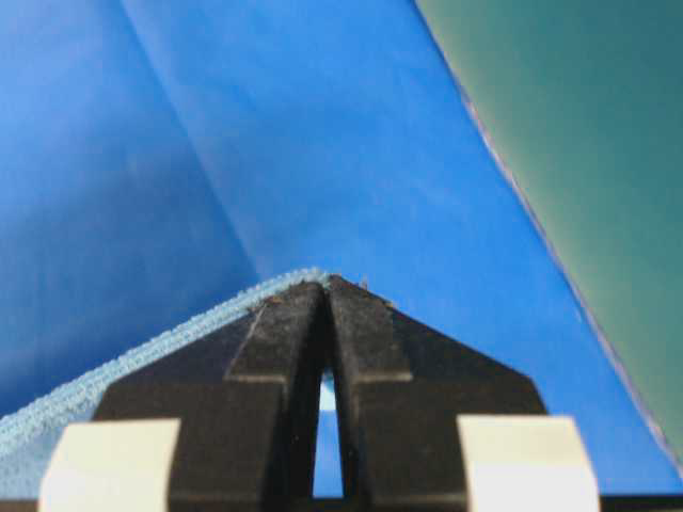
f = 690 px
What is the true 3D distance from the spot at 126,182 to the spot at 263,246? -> 7.2 cm
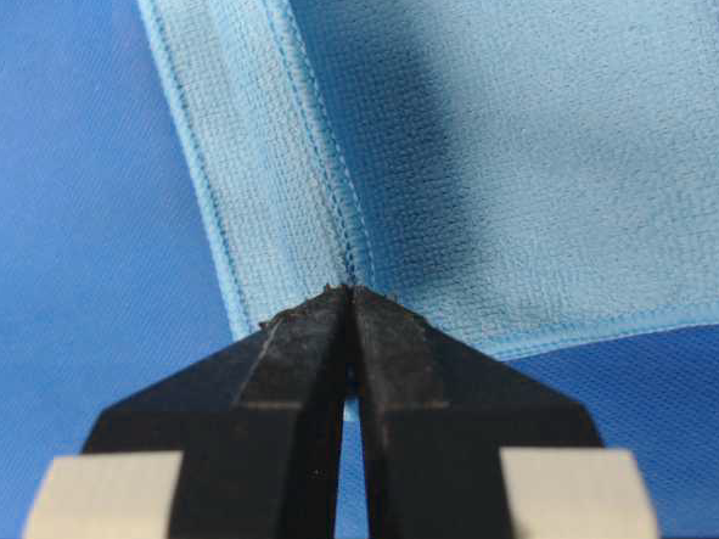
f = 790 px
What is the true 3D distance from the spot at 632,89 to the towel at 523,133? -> 2.6 cm
